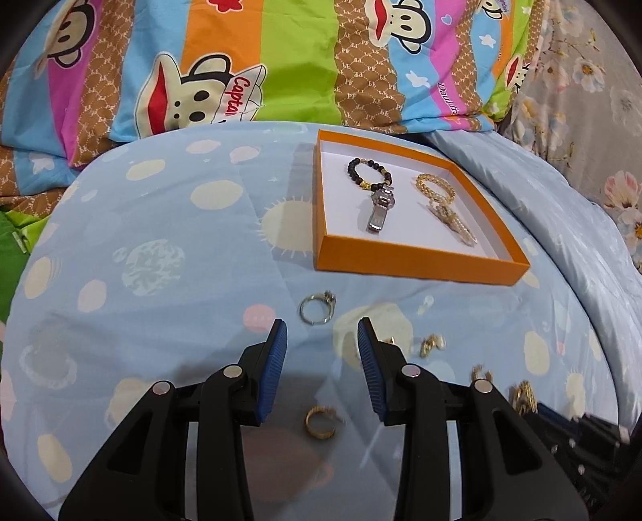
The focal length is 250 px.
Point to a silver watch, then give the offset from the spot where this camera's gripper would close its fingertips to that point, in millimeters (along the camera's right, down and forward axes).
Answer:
(379, 212), offset (51, -76, 75)

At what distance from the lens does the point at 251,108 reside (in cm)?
34.0

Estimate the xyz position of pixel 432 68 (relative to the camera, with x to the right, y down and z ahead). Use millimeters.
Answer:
(272, -469, 419)

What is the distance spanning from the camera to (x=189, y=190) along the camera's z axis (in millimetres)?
202

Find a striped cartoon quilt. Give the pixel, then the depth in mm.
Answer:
[240,60], 281 mm

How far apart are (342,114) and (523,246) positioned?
1.194 ft

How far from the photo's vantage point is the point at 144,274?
0.448 ft

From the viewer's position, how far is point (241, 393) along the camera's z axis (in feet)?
0.227

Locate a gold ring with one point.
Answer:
(319, 421)

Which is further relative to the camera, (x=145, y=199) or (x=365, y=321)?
(x=145, y=199)

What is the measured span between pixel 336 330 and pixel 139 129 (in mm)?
396

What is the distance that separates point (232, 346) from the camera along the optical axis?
4.78 inches

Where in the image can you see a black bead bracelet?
(365, 174)

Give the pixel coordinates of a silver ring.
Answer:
(316, 308)

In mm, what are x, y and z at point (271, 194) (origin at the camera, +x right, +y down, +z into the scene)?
(-44, -59, 214)

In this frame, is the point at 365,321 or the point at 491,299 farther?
the point at 491,299

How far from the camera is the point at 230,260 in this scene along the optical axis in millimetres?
159

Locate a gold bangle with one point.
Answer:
(435,186)

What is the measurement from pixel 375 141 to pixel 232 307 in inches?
10.56

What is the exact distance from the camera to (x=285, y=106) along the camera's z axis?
1.135 ft

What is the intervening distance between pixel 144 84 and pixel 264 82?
20.0 cm

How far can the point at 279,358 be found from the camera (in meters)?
0.101

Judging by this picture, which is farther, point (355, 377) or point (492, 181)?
point (492, 181)
